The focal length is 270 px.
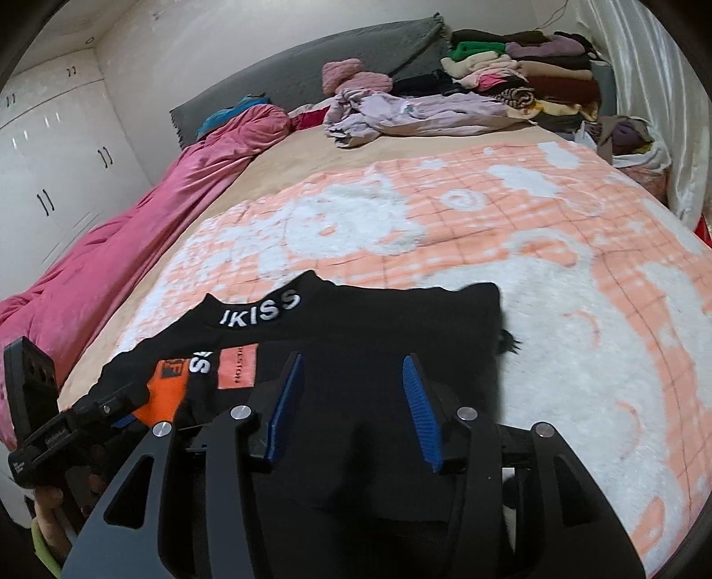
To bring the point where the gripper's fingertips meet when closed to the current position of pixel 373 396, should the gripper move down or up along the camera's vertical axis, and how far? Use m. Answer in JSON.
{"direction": "down", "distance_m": 0.030}

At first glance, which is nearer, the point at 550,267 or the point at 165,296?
the point at 550,267

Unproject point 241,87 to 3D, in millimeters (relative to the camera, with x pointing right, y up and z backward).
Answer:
(-820, 1489, -1443)

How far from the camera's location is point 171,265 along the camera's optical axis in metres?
0.495

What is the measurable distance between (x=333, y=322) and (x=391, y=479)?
13.4 cm

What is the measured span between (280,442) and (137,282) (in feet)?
2.307

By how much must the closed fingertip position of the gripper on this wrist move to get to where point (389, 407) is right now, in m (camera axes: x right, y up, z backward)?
(0.021, -0.035, -0.029)

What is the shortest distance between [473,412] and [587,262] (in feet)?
0.781

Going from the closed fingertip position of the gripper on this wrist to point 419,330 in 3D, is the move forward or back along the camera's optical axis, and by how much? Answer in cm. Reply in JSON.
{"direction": "forward", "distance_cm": 6.5}

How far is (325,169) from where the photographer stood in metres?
0.606

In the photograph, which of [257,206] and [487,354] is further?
[257,206]

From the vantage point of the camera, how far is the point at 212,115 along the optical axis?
147.7cm

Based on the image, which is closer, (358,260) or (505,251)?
(505,251)

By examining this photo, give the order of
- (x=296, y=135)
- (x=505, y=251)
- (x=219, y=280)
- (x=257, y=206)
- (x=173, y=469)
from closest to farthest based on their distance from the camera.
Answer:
(x=173, y=469) → (x=505, y=251) → (x=219, y=280) → (x=257, y=206) → (x=296, y=135)

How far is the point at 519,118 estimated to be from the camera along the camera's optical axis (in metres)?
0.535

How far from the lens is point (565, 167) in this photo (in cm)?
33.9

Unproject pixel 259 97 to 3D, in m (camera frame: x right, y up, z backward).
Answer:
(-0.642, 1.323, -1.424)

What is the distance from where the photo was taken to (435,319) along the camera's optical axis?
0.646 ft

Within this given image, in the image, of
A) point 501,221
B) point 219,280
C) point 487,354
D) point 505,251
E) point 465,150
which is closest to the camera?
point 487,354

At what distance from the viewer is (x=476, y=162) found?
0.420 metres

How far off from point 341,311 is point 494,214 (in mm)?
222

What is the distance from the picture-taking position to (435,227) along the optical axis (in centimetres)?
30.3

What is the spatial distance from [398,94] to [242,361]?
1.693m

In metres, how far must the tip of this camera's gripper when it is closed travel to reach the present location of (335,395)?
0.057

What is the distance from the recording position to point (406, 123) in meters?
0.639

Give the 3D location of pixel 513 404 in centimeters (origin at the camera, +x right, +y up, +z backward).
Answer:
(10.5, -7.4, -14.6)

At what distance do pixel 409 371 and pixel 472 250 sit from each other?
0.191 metres
